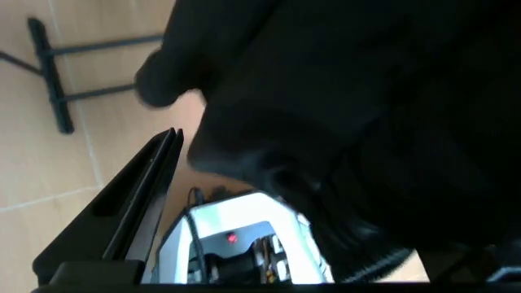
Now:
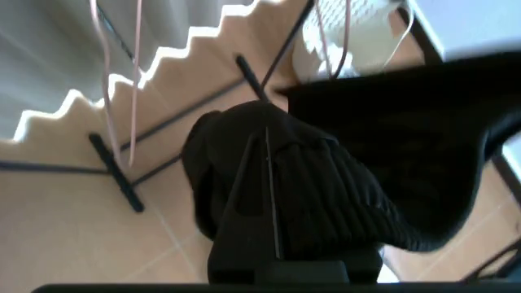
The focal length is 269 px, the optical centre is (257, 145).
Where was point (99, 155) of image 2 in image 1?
[35, 48]
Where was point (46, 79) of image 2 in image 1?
out of view
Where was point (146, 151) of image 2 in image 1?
[97, 66]
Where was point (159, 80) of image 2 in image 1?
out of view
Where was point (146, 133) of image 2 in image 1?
[105, 43]
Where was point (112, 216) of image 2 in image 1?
[31, 126]
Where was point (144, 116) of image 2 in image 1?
[108, 23]
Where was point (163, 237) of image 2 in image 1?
[86, 170]
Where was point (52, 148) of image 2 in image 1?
out of view
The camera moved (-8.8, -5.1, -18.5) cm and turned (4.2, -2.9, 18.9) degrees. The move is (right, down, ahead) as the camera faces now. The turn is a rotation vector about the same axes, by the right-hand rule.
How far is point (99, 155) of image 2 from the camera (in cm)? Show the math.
Match in image 1: (35, 48)
Lens distortion: small
With the camera's turn undone = (35, 48) rotated by (-4.2, 2.9, -18.9) degrees = (45, 143)
Shift in x = 45 - 99 = -54 px
Pixels from centre = 45 - 257 = -212 px
Depth = (focal length * move right - pixels from centre * move ahead) / shift = (269 * (-8.8) - (-212) * (-18.5)) / (-54) = (-2367.2 - 3922) / (-54) = -6289.2 / (-54) = 116.5 cm
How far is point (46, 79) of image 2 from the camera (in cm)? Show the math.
Match in image 1: out of view, so can't triangulate
Estimated depth ~ 93.5 cm
